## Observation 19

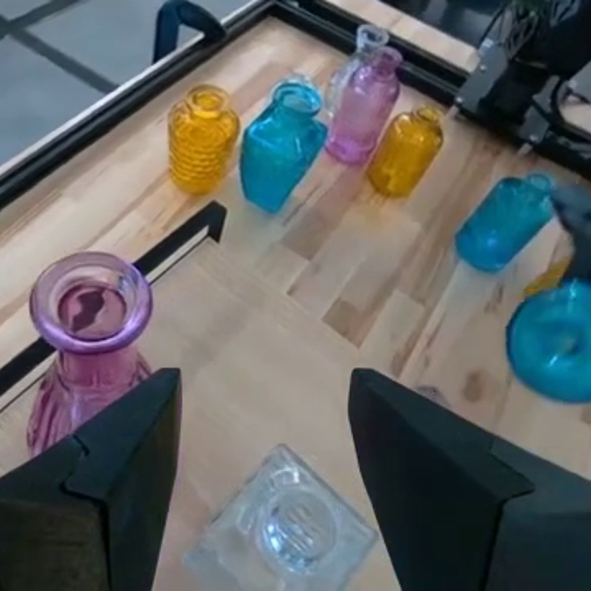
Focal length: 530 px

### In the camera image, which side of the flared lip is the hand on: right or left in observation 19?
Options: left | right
right

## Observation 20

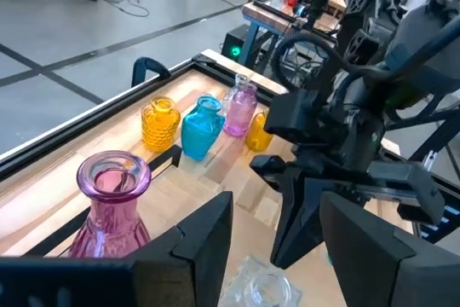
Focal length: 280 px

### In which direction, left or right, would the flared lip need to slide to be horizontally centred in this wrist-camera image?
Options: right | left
right

